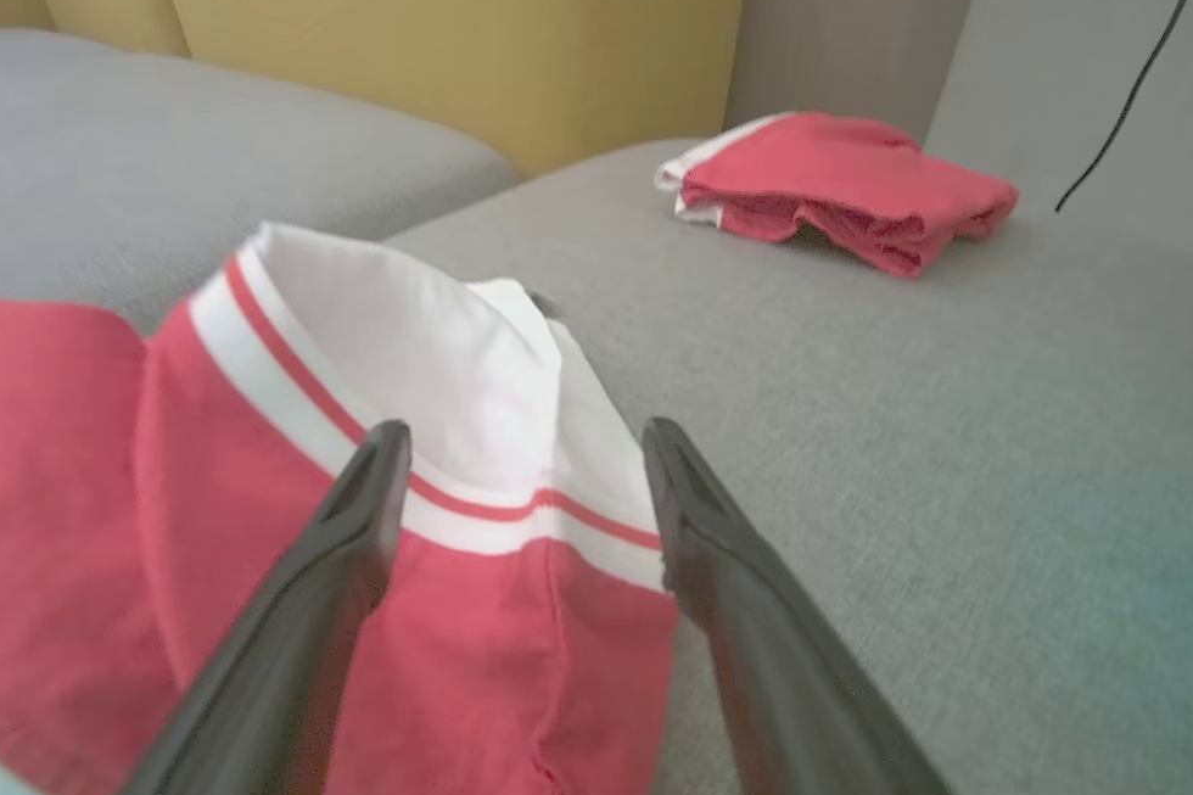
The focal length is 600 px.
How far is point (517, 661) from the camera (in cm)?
10.5
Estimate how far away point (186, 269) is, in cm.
43.4
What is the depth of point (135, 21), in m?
1.363
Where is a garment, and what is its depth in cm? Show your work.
Location: (839, 173)
Edge pixels: (692, 149), (996, 226)
Size in the image = √((996 - 692)² + (226 - 149)²) = 314 px
Physical size ≈ 17.4 cm
Distance = focal length × physical size / size in the image = 600 × 17.4 / 314 = 33.2 cm
